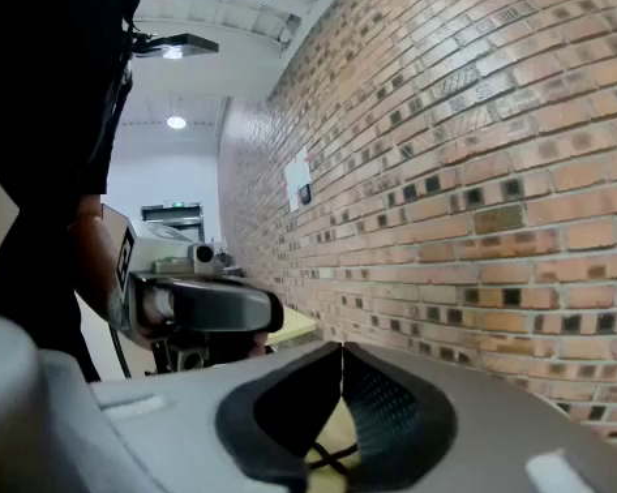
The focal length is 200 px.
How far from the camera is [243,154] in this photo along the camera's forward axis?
2.289m

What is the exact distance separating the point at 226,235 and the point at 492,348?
14.954ft

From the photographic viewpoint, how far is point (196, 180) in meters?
5.020

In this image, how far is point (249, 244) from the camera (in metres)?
2.354

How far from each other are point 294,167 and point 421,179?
2.695 feet

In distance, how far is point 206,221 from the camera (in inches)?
202.44

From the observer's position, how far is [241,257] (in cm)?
291.8

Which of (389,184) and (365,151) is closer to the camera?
(389,184)

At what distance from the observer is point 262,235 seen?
1.831 meters

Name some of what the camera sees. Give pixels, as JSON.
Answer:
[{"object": "cord", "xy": [326, 458]}]

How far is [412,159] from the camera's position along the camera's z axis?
48.8cm

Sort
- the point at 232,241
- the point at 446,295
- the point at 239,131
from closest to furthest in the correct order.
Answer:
the point at 446,295, the point at 239,131, the point at 232,241

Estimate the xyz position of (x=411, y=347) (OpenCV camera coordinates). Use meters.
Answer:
(0.334, 0.343, 0.555)

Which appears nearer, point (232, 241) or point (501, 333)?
point (501, 333)

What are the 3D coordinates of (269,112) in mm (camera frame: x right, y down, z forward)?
(-355, -1098, 1457)

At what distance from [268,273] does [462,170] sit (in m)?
1.689

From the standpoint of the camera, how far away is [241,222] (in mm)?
2611

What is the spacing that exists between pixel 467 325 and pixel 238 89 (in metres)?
1.998
